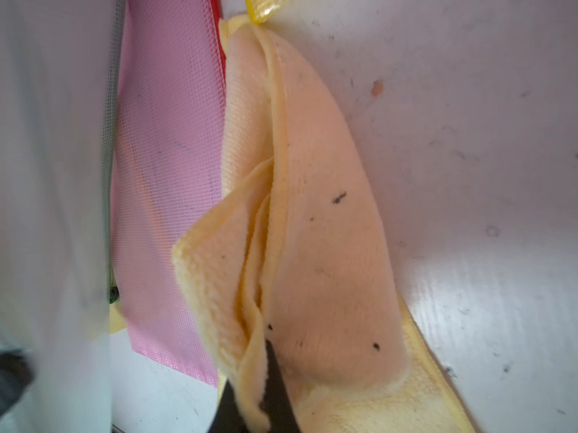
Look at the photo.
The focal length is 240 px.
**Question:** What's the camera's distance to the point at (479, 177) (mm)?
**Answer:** The point at (479, 177) sits about 113 mm away.

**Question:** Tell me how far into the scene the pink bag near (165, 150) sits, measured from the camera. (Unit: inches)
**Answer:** It's about 7.8 in away.

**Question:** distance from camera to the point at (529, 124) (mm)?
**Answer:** Somewhere near 104 mm.

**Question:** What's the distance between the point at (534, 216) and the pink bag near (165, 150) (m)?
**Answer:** Straight line: 0.229 m.

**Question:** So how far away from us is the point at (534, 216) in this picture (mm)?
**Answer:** Roughly 108 mm from the viewpoint.

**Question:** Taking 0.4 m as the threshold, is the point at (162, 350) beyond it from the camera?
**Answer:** nope

